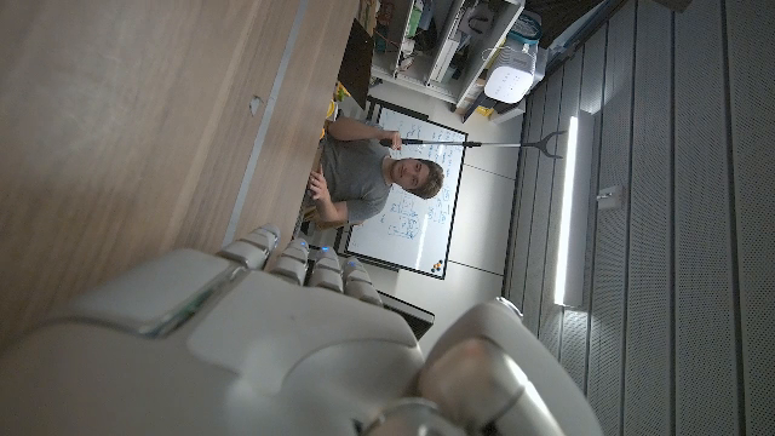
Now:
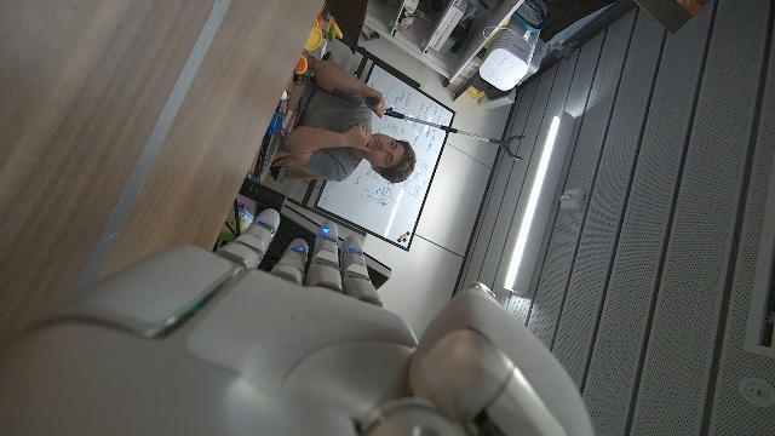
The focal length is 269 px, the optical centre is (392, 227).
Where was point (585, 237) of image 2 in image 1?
[635, 237]
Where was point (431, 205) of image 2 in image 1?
[460, 228]
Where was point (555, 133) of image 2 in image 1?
[575, 133]
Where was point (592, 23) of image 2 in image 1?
[591, 20]
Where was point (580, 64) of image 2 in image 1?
[587, 61]
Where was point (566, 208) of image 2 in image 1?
[605, 208]
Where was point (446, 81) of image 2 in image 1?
[453, 106]
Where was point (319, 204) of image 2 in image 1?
[349, 248]
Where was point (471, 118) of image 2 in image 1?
[485, 135]
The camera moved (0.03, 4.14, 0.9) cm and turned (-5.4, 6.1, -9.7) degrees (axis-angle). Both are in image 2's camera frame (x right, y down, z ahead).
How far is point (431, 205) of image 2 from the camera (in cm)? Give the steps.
In image 1: (460, 228)
Lens distortion: small
With the camera's turn undone = (460, 228) rotated by (5.4, -6.1, 9.7) degrees = (431, 212)
Shift in y = 212 - 205 = 7 px, too small to triangulate
Estimated depth ≈ 213.5 cm
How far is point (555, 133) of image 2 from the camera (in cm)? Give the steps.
In image 1: (575, 133)
Lens distortion: small
With the camera's turn undone = (575, 133) rotated by (5.4, -6.1, 9.7) degrees = (555, 140)
Shift in y = 140 - 133 = 7 px, too small to triangulate
Estimated depth ≈ 148.0 cm
